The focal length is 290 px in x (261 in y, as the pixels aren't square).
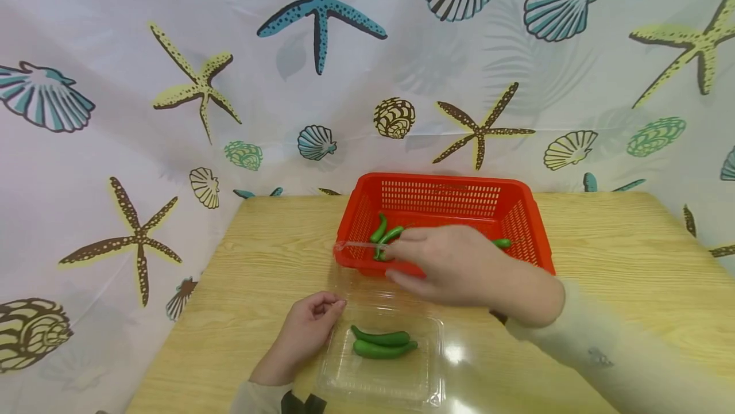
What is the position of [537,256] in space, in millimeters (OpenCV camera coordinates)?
(272, 87, 457)

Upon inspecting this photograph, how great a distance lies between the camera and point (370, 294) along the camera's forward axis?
53.0cm

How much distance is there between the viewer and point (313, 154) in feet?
2.10

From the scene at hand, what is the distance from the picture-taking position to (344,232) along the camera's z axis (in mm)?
522

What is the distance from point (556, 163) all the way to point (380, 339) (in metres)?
0.54

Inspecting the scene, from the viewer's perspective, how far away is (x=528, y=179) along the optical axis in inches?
25.65

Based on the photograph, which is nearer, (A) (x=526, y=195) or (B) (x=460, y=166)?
(A) (x=526, y=195)

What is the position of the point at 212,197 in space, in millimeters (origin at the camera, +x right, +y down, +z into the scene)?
(-336, -21, 633)

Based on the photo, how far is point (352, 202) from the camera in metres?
0.58

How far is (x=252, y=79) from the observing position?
52.6 cm

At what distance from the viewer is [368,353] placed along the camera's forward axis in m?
0.45

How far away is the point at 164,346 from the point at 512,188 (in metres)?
0.72

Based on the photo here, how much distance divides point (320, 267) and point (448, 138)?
0.40m

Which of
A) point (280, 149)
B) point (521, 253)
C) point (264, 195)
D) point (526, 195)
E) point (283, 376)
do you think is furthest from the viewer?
point (264, 195)

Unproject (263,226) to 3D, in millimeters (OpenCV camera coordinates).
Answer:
(-242, 52, 681)

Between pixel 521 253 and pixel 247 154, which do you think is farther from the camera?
pixel 247 154

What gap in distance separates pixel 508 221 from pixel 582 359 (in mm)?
366

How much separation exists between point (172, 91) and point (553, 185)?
0.79 meters

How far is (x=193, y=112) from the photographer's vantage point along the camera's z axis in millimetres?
506

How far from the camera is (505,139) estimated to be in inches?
23.23

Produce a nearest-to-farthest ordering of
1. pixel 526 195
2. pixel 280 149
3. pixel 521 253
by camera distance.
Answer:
pixel 521 253 < pixel 526 195 < pixel 280 149

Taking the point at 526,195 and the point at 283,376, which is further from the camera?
the point at 526,195

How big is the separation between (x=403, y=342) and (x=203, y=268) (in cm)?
44.1
